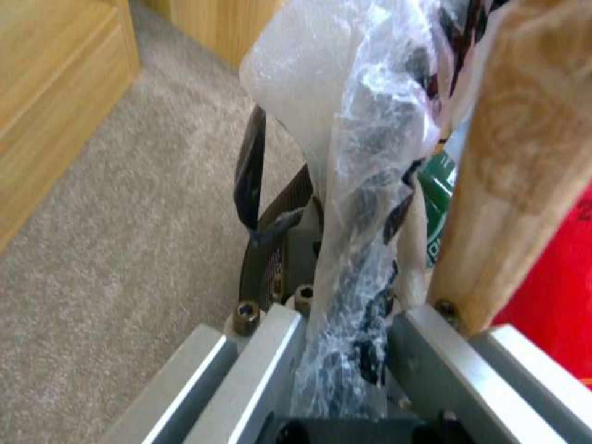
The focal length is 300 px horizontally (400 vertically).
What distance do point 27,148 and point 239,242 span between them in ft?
0.82

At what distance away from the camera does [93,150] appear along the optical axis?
40.2cm

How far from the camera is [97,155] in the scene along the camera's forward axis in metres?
0.40

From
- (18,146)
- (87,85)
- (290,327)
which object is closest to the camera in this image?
(290,327)

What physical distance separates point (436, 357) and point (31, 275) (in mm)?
424

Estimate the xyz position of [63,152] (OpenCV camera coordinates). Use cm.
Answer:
(-28.7, -6.7, 37.1)

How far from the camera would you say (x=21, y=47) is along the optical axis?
0.32 metres

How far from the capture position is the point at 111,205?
0.39m

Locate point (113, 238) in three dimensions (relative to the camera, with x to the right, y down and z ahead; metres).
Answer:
(-0.227, 0.014, 0.376)

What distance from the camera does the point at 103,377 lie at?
328 millimetres

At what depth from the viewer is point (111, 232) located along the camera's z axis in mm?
378

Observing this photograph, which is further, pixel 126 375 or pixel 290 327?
pixel 126 375

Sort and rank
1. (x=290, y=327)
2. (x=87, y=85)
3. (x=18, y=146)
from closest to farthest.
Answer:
(x=290, y=327) < (x=18, y=146) < (x=87, y=85)

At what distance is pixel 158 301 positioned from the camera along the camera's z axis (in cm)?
37.2

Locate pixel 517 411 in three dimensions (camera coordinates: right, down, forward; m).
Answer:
(0.047, 0.029, 0.062)

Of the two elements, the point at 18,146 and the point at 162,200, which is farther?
the point at 162,200

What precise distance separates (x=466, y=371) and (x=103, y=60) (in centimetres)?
46.1

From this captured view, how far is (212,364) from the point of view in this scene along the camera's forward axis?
77 mm

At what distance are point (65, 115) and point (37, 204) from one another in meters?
0.09

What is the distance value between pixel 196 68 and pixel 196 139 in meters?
0.10

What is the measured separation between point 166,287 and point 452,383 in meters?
0.37

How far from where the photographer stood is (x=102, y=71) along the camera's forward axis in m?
0.39
